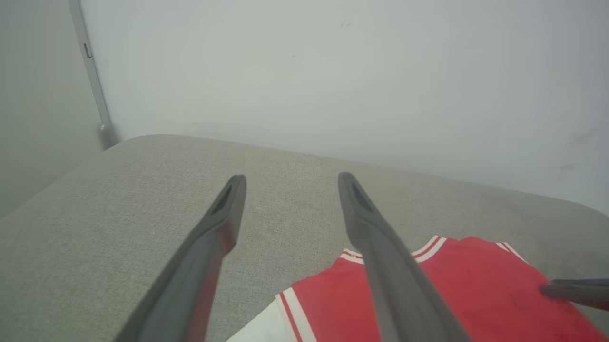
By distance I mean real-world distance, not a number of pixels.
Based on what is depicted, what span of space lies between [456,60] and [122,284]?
0.724 metres

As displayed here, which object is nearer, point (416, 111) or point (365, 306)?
point (365, 306)

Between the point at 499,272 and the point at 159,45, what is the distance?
80.4 cm

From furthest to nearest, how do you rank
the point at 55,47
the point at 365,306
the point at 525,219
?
the point at 55,47
the point at 525,219
the point at 365,306

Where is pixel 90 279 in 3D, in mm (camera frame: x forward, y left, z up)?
(209, 199, -110)

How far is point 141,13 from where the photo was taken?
55.3 centimetres

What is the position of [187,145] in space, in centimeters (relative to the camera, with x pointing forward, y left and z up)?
(45.6, 22.6, 3.5)

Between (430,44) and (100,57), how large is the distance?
85.8 cm

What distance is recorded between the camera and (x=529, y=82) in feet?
1.800

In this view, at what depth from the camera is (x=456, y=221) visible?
35.0cm

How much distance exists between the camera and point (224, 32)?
1.835 ft

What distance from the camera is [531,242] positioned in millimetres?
335

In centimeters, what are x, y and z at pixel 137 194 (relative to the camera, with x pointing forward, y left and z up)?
(31.1, 22.3, -4.3)

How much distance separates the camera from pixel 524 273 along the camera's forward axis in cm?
25.0

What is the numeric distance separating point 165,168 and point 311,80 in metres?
0.399

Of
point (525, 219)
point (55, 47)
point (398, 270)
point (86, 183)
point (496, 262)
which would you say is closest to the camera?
point (398, 270)

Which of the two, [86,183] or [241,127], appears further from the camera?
[241,127]

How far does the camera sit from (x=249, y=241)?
26.8cm

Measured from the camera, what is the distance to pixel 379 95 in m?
0.598

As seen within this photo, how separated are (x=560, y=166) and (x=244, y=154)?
897 mm

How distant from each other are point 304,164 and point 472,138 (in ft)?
1.672

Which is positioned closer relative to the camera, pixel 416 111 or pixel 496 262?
pixel 496 262

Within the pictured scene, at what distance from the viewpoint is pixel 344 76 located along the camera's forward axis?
0.584 m
